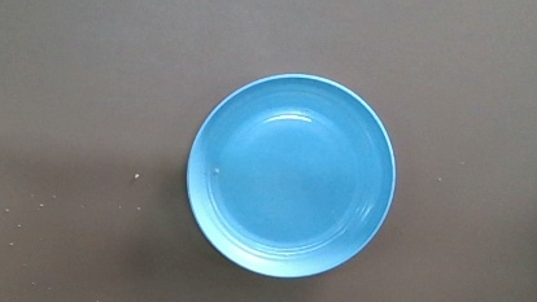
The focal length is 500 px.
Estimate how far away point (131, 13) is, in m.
0.477
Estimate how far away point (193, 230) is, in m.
0.517
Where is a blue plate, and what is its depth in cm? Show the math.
Location: (292, 163)
Edge pixels: (187, 175), (394, 175)
Apparent span = 394 - 187 = 207 px
True span: about 19.8 cm
Depth = focal length * true span / apparent span = 500 * 19.8 / 207 = 47.8 cm
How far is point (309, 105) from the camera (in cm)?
48.0
